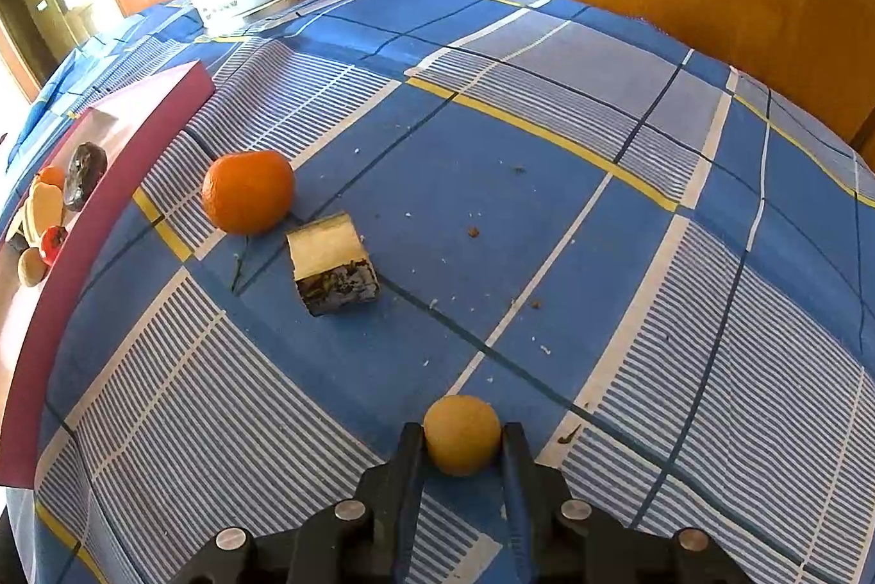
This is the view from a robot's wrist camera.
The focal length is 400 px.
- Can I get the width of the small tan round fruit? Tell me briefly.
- Looks like 0.9 inches.
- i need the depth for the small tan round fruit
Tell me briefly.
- 4.3 inches, roughly.
